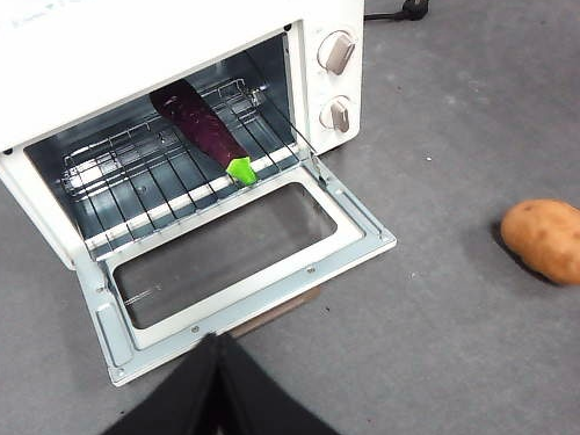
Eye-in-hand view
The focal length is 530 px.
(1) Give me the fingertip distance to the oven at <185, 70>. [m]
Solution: 0.369 meters
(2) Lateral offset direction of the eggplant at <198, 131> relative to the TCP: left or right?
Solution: Left
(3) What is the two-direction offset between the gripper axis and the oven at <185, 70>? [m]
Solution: Left 0.029 meters, up 0.053 meters
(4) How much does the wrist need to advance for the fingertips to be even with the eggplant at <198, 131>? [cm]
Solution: 43.8 centimeters
